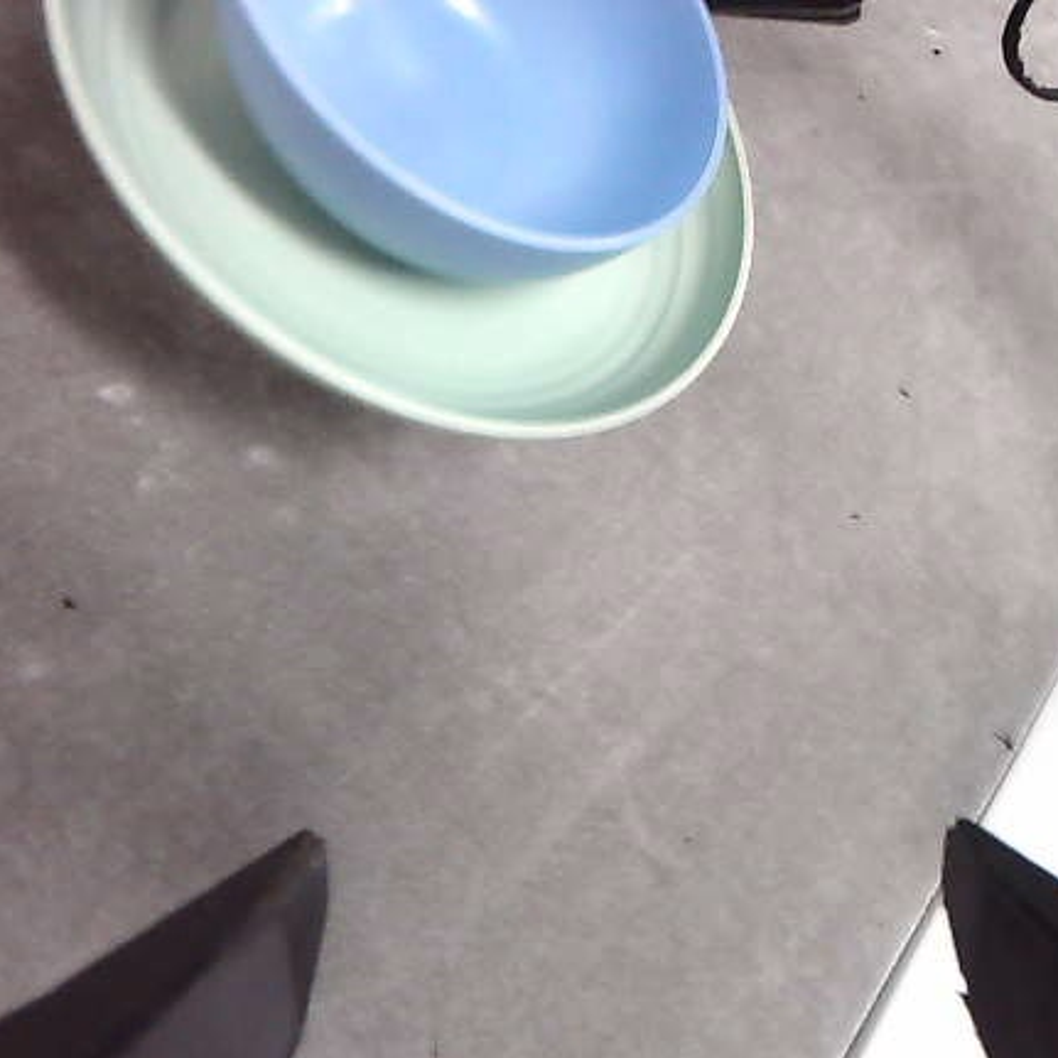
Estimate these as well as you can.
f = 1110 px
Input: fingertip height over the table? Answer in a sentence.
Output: To bring its tips level with the table, the hand must descend 20.1 cm.
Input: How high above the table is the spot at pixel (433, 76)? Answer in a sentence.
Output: The spot at pixel (433, 76) is 4.6 cm above the table.
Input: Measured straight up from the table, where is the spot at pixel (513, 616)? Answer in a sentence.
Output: Measured up from the table, the spot at pixel (513, 616) is at 0.0 cm.
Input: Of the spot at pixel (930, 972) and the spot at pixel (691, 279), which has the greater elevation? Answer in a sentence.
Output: Of the spot at pixel (930, 972) and the spot at pixel (691, 279), the spot at pixel (691, 279) is higher.
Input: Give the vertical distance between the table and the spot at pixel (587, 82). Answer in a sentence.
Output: Relative to the table, the height of the spot at pixel (587, 82) is 7.0 cm.
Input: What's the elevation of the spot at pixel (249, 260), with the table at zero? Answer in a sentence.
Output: Measured up from the table, the spot at pixel (249, 260) is at 2.8 cm.
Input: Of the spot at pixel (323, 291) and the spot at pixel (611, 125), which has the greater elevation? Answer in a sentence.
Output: The one that's higher is the spot at pixel (611, 125).
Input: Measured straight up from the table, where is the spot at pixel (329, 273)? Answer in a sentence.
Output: Measured up from the table, the spot at pixel (329, 273) is at 2.5 cm.
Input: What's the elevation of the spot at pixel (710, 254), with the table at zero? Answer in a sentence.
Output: The spot at pixel (710, 254) is 6.1 cm above the table.
